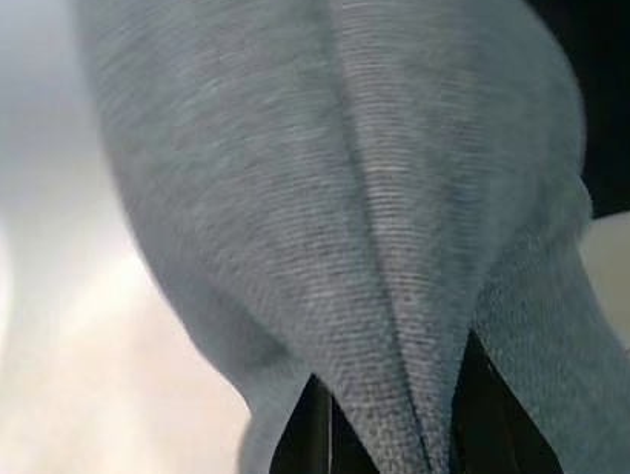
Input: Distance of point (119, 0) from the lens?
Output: 12.7 cm
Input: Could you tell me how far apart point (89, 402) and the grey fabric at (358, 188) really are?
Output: 53.1 cm
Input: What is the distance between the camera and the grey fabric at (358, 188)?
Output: 8.0 cm
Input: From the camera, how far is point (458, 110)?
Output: 8.8 cm
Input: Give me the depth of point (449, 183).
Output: 8.1 cm
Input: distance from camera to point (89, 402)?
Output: 54.8 cm
